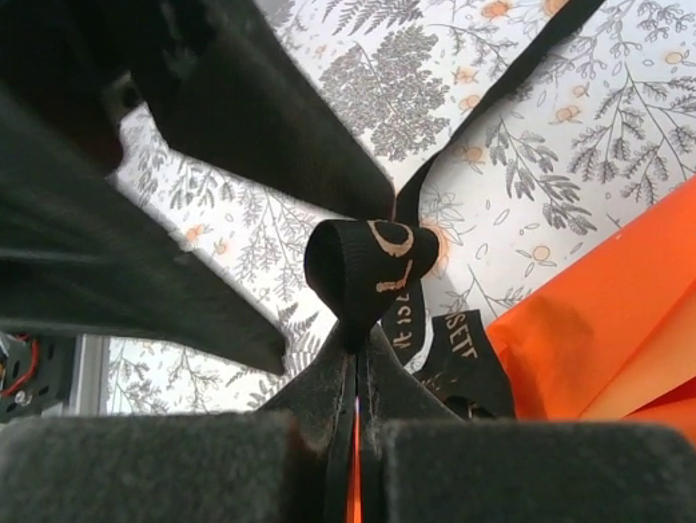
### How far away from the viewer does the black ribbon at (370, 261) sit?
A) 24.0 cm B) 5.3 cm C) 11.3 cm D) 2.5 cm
C

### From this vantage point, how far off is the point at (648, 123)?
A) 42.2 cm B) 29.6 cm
B

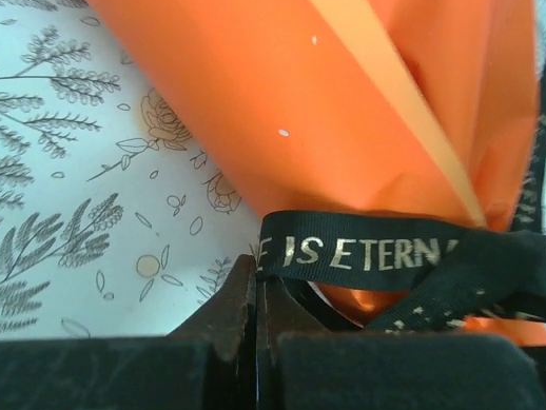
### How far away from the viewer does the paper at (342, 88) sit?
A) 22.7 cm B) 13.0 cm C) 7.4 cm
B

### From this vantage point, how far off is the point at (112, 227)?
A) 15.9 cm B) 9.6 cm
A

